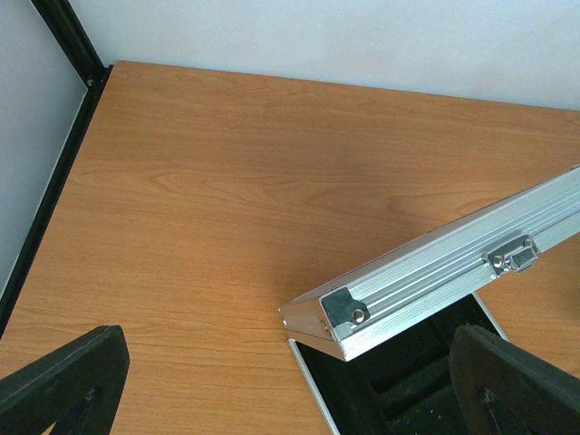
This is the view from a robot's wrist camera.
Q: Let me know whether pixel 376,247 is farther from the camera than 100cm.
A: no
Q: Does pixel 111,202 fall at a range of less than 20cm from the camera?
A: no
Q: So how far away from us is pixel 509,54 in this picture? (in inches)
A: 18.7in
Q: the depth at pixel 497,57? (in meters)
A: 0.480m
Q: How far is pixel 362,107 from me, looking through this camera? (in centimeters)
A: 52.7cm
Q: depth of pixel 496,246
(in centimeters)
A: 17.8cm
